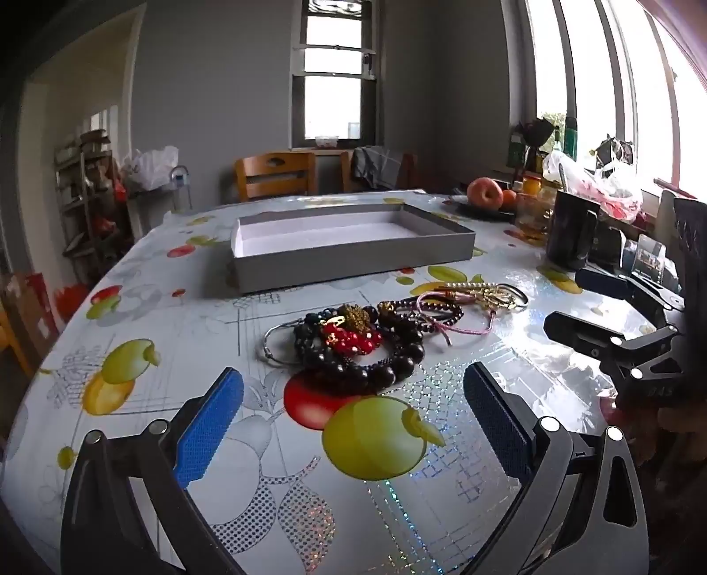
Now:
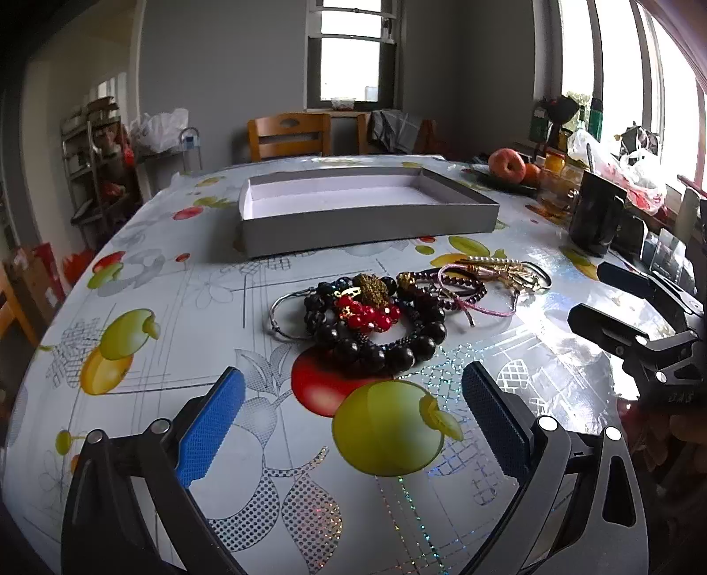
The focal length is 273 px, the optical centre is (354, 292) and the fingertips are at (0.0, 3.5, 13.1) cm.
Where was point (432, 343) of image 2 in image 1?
[411, 362]
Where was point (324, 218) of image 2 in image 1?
[310, 255]
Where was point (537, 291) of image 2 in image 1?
[513, 309]
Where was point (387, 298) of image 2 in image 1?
[369, 325]
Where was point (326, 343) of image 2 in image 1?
[314, 366]
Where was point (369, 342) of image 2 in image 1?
[353, 364]
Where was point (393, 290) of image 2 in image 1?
[374, 318]
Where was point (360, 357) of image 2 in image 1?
[345, 377]
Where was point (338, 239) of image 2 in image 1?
[323, 275]
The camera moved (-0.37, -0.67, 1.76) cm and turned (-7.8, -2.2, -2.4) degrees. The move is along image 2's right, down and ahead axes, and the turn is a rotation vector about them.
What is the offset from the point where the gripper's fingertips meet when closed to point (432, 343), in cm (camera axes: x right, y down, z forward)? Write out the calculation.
In image 1: (411, 362)
Lens distortion: small
Without the rotation = (411, 362) rotated by (7.8, 2.2, 2.4) degrees = (418, 326)
Shift in y = 326 - 343 = -17 px
Pixels from centre = 326 - 292 = 34 px
Depth = (focal length * move down - pixels from centre * move ahead) / shift = (273 * (-0.67) - 34 * 1.76) / (-17) = (-182.91 - 59.84) / (-17) = -242.75 / (-17) = 14.3 cm
Right of the camera ≈ 4.3 cm
Down from the camera ≈ 2.8 cm
From the fingertips = (right, down, depth) - fingertips = (4.3, 2.8, 14.3) - (0.0, 3.5, 13.1) = (4.3, -0.7, 1.2) cm
Between the fingers? maybe
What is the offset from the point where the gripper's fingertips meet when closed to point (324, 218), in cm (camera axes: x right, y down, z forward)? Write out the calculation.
In image 1: (310, 255)
Lens distortion: small
Without the rotation = (310, 255) rotated by (7.8, 2.2, 2.4) degrees = (322, 215)
Shift in y = 215 - 218 = -3 px, too small to triangulate
Depth ≈ 23.1 cm
Right of the camera ≈ -2.6 cm
Down from the camera ≈ -6.5 cm
From the fingertips = (right, down, depth) - fingertips = (-2.6, -6.5, 23.1) - (0.0, 3.5, 13.1) = (-2.6, -10.0, 10.0) cm
Between the fingers? no
